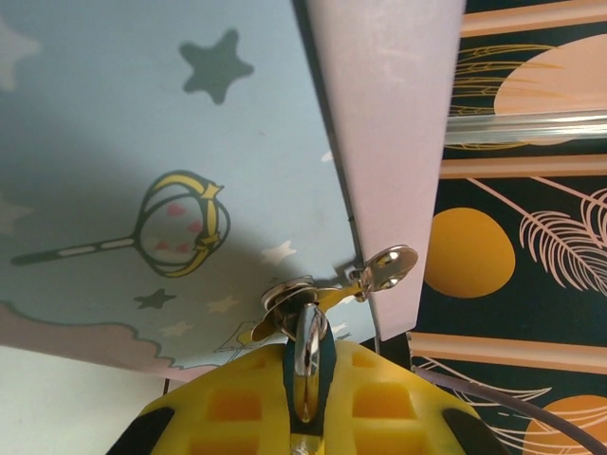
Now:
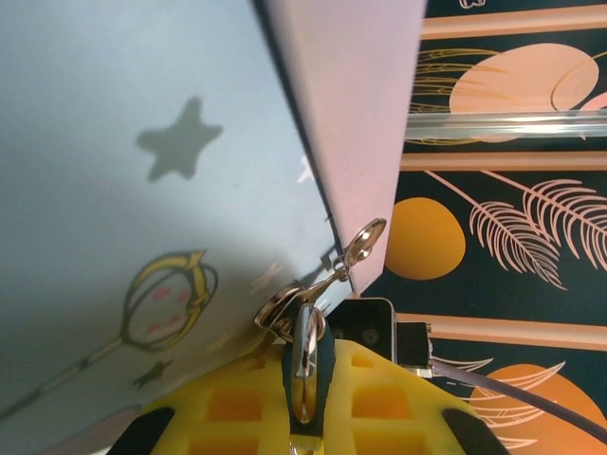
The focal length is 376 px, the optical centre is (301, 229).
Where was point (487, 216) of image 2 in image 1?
[539, 227]
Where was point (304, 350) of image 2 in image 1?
moved
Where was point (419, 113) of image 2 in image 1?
[460, 116]
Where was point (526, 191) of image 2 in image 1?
[585, 199]
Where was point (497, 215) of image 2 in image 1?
[551, 226]
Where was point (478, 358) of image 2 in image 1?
[534, 387]
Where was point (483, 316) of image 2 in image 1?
[538, 339]
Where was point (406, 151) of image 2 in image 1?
[446, 157]
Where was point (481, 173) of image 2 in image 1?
[531, 180]
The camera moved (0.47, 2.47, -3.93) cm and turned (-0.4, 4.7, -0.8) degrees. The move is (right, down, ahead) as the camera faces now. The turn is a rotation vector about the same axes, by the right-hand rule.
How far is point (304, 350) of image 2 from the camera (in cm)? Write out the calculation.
In image 1: it moved, so can't triangulate
Depth by eye ~ 6.9 cm
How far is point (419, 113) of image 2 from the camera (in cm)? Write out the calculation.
In image 1: (460, 116)
Lens distortion: small
With the camera's turn undone = (460, 116) rotated by (0.4, -4.7, 0.8) degrees = (427, 119)
Shift in x = 427 - 419 = 8 px, too small to triangulate
Depth by eye ~ 81.5 cm
